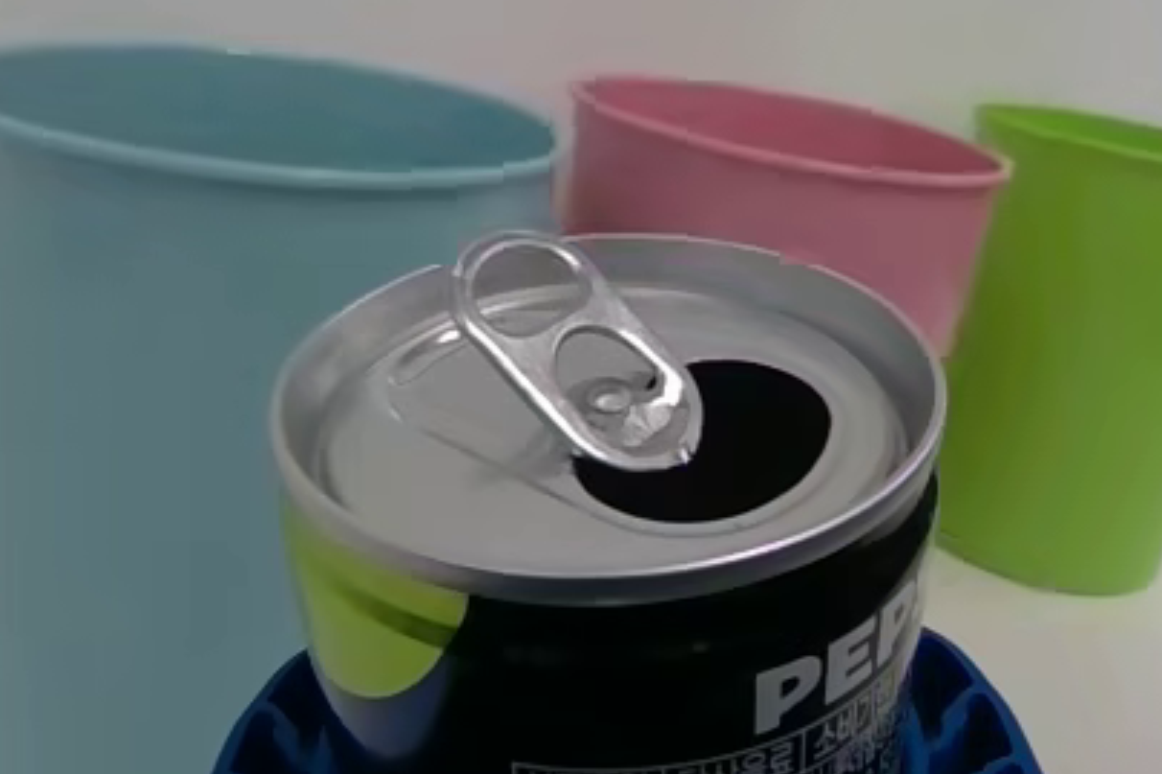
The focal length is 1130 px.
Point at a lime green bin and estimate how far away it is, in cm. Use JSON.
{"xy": [1108, 306], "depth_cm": 52.9}
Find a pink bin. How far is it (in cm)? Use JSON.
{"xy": [913, 217], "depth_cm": 36.9}
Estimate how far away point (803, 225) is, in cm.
36.1
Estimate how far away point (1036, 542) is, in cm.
56.7
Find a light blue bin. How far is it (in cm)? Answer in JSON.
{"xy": [125, 280], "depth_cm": 24.9}
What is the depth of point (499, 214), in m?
0.279
